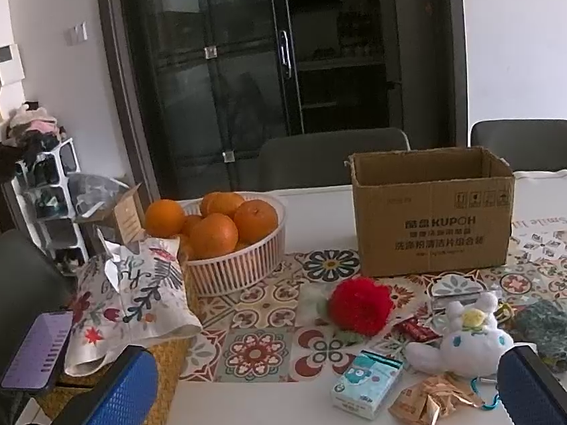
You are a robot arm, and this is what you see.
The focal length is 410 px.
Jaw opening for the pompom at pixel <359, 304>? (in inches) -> About 3.0 inches.
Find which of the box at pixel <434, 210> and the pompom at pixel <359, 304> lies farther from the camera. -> The box.
